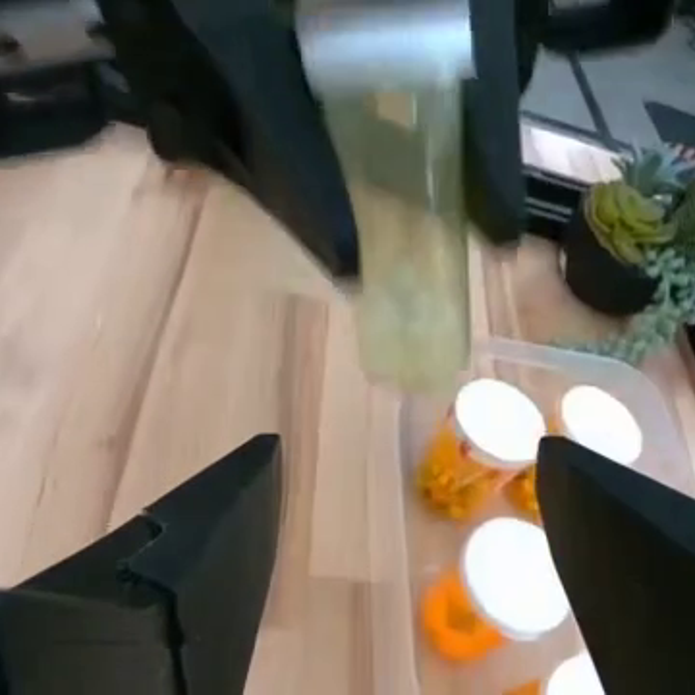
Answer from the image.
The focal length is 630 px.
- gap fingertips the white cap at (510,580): 15.5 cm.
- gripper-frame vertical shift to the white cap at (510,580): Down 11.0 cm.
